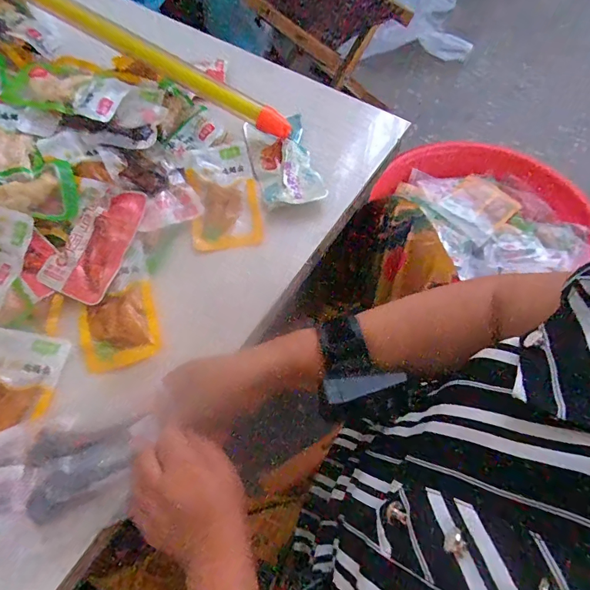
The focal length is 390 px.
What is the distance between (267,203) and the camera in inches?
18.79

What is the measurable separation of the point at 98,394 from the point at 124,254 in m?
0.154

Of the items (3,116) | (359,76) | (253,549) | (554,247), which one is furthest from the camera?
(359,76)

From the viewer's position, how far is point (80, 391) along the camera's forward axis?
0.381 meters

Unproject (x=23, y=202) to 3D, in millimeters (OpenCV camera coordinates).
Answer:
(-301, -102, 433)

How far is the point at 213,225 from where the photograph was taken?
47.0cm

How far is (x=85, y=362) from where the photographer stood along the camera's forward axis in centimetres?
39.6

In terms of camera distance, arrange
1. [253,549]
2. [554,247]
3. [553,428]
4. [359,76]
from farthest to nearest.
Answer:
1. [359,76]
2. [554,247]
3. [253,549]
4. [553,428]

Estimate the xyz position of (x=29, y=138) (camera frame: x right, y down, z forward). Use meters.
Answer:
(-0.319, -0.189, 0.471)

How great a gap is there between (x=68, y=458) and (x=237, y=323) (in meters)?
0.196

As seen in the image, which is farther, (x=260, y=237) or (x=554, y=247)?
(x=554, y=247)

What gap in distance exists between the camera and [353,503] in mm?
277

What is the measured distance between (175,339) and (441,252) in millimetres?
355

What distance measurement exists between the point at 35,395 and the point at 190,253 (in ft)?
0.686

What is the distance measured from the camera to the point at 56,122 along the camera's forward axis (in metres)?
0.480

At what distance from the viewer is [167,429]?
0.321m

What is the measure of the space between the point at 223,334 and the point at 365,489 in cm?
21.3

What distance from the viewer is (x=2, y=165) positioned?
45.4 centimetres

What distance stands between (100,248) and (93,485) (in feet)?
0.790

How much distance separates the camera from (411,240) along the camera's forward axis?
526mm

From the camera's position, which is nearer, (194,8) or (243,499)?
(243,499)

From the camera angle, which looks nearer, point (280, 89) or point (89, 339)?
point (89, 339)

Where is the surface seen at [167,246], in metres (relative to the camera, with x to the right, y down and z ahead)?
(-0.147, -0.056, 0.452)
